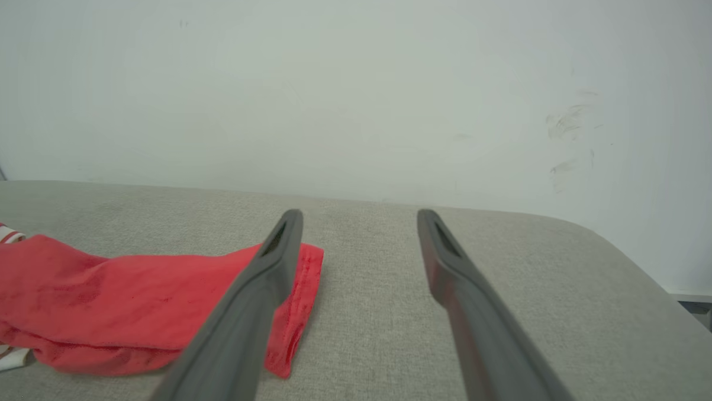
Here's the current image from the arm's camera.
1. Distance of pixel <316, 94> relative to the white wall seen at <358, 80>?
About 8.6 cm
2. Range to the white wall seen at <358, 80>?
About 53.9 cm
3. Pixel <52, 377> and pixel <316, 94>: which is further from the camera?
Pixel <316, 94>
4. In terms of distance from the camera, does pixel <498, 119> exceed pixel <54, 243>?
Yes
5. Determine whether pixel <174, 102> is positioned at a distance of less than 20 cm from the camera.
No
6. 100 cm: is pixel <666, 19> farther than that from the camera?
No
